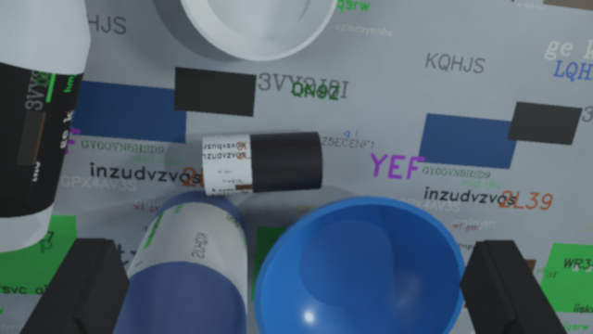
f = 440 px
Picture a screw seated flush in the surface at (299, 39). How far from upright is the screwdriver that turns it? Around 61°.
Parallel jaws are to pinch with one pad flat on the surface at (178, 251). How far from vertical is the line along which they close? Around 90°.
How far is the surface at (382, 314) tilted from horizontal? Around 44°.
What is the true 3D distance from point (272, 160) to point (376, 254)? Around 3.2 inches.
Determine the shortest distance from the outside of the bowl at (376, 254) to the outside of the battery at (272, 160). Around 0.3 inches.
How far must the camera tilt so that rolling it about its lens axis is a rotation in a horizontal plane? Around 19°.
